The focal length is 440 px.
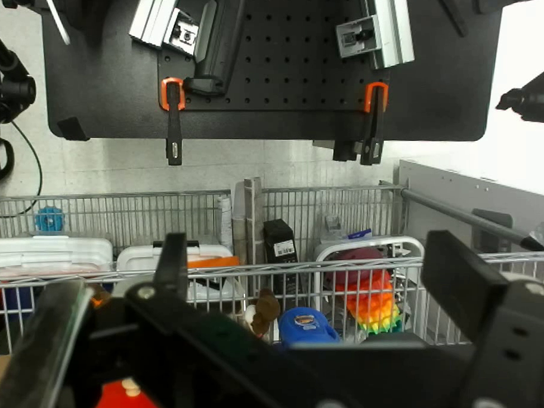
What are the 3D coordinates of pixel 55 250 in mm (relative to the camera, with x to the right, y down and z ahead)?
(-520, 111, 1006)

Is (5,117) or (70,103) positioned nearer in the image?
(5,117)

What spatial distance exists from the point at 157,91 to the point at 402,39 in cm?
31.0

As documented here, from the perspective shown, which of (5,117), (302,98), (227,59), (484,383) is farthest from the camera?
(302,98)

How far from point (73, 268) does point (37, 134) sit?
45.9 centimetres

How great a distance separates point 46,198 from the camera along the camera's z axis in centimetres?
115.7

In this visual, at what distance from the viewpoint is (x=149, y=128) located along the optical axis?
0.562 metres

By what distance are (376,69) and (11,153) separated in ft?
3.526

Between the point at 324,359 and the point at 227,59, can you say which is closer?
the point at 324,359

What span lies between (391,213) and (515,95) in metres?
0.864

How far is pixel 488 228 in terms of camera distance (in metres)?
0.991

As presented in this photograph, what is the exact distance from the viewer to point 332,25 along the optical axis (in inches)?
22.39

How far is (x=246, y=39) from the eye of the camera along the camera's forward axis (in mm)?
555

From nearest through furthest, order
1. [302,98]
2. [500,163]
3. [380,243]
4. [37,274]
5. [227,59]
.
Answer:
[227,59] → [302,98] → [37,274] → [380,243] → [500,163]

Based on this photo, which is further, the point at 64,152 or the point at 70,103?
the point at 64,152

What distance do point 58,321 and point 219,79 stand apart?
454mm

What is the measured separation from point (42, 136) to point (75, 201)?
8.26 inches

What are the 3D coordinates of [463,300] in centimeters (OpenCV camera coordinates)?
(6.1, 3.1, 14.6)

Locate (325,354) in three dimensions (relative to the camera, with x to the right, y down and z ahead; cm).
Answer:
(1.2, 3.4, 10.1)

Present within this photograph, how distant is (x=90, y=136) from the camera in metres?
0.550

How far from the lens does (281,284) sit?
739 millimetres

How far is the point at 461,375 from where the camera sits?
9.6 centimetres

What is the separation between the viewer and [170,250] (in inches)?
5.47
